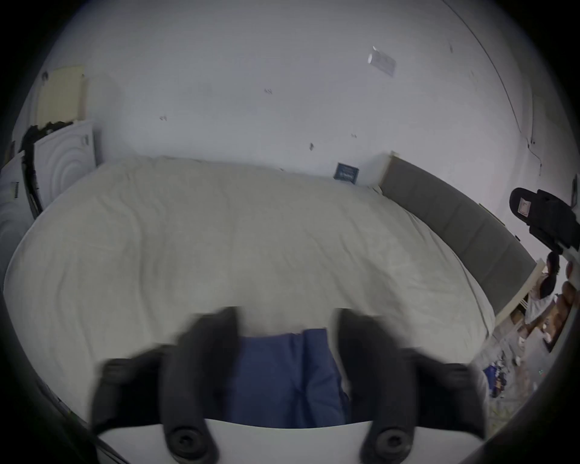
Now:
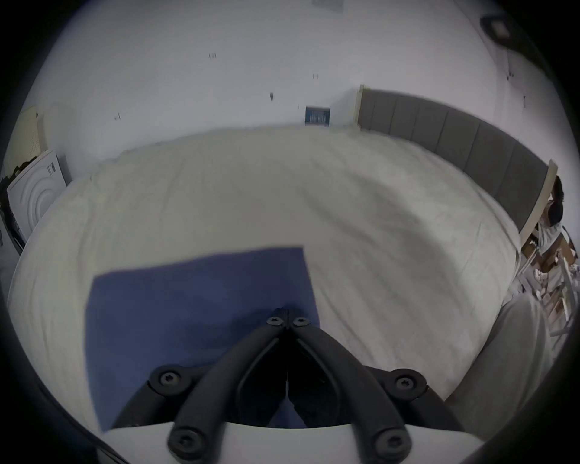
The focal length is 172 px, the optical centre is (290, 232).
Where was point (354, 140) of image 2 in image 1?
[375, 214]
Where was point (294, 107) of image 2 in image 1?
[327, 160]
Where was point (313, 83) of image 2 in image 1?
[350, 142]
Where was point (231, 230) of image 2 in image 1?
[287, 304]
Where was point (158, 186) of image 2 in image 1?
[216, 236]
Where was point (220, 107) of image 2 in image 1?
[263, 145]
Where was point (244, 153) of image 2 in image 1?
[288, 219]
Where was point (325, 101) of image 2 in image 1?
[356, 161]
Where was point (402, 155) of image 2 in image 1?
[412, 236]
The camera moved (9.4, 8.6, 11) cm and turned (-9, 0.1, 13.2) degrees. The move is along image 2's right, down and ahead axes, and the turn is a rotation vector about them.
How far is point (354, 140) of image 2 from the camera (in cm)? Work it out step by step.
In image 1: (375, 214)
Lens distortion: too large to triangulate
Depth by eye ≈ 60.8 cm
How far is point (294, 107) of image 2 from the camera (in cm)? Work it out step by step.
In image 1: (327, 160)
Lens distortion: too large to triangulate
Depth by eye ≈ 88.3 cm
